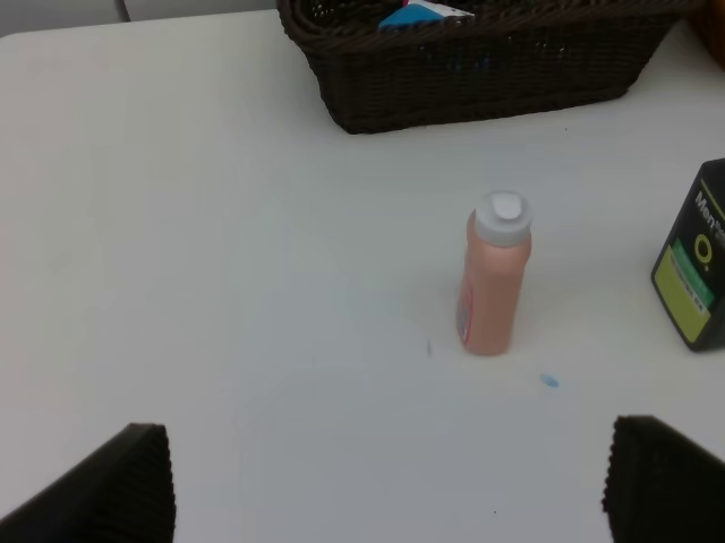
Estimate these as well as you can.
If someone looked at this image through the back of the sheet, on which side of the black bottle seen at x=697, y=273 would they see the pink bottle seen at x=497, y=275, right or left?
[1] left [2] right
[2]
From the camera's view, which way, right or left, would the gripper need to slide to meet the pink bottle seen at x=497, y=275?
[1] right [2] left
[1]
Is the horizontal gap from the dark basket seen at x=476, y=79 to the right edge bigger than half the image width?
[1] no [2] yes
[1]
